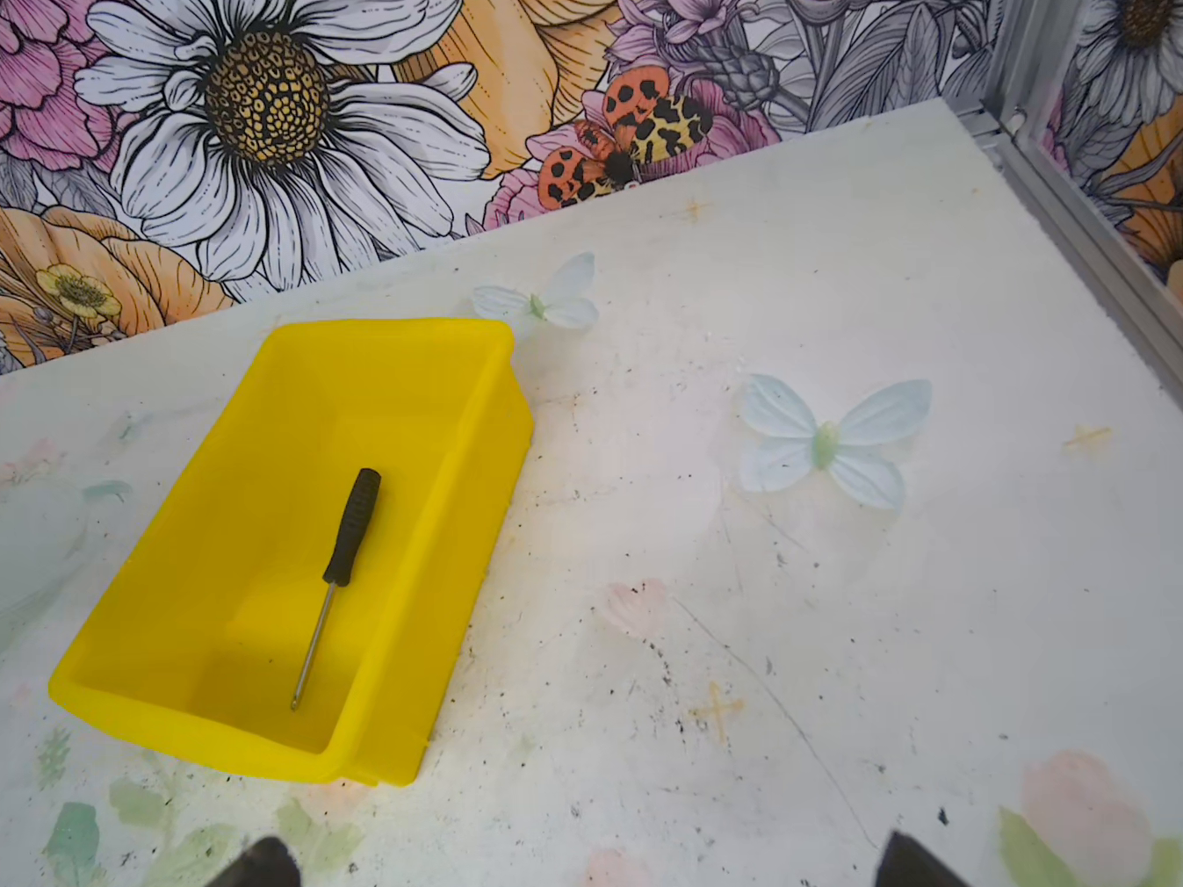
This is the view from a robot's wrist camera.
Input: Verify: width of the yellow bin located at x=396, y=397 > 40 centimeters?
Output: No.
Input: how far away is the screwdriver located at x=361, y=503 from the yellow bin located at x=396, y=397
Output: ~8.0 centimeters
